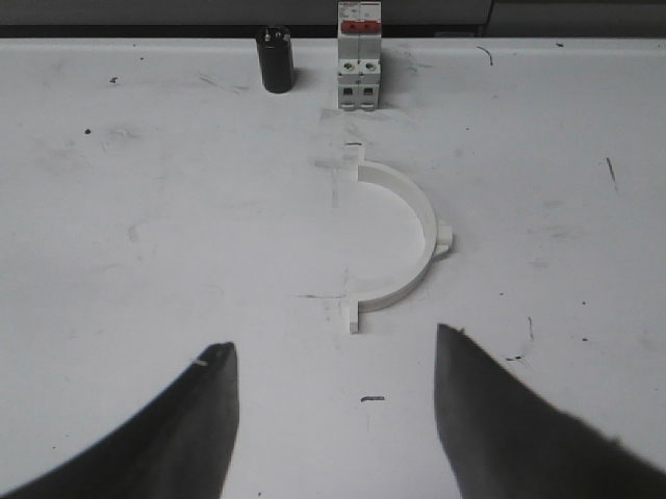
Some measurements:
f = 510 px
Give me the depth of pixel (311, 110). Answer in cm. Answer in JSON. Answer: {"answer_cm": 45.9}
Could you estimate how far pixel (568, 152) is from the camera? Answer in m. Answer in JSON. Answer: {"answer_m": 0.427}
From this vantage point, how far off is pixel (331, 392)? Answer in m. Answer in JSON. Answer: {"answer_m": 0.332}
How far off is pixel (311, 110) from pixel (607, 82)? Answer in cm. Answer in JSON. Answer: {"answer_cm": 26.8}
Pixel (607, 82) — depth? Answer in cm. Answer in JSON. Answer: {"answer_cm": 46.6}
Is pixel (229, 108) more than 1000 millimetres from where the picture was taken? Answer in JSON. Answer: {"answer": false}
